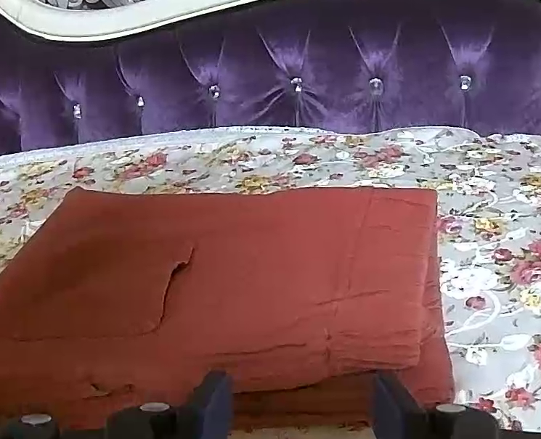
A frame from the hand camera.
[request] How much is the distance from the pants located at (224,292) to the surface at (362,302)?
[reply] about 3.3 in
[request] how far away is the surface at (347,272) from the camera in this shot
[reply] about 12.4 in
[request] distance from camera to the pants located at (224,292)?
[reply] about 12.6 in
[request] Which object lies further away from the lens, the surface at (439,354) or the surface at (321,223)?
[reply] the surface at (321,223)
[request] I'd like the distance from the camera to the surface at (11,133).
[reply] about 28.6 in
[request] What's the camera's distance to the surface at (333,371)?
[reply] about 9.9 in
[request] which of the surface at (394,206) and the surface at (362,302) does the camera see from farther away
[reply] the surface at (394,206)
